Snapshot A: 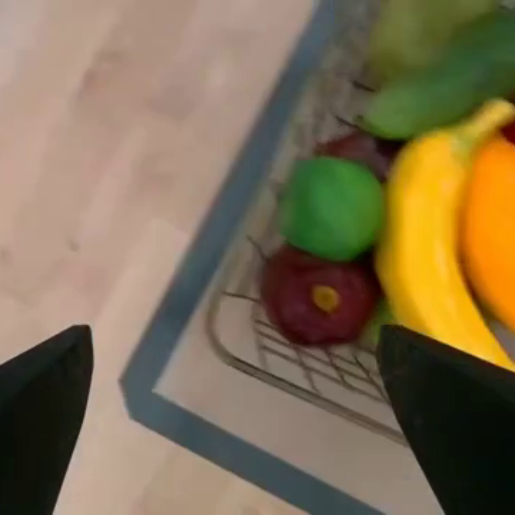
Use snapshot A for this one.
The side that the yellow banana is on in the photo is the right.
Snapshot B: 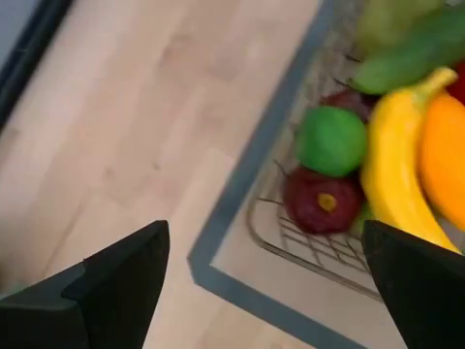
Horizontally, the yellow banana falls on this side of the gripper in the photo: right
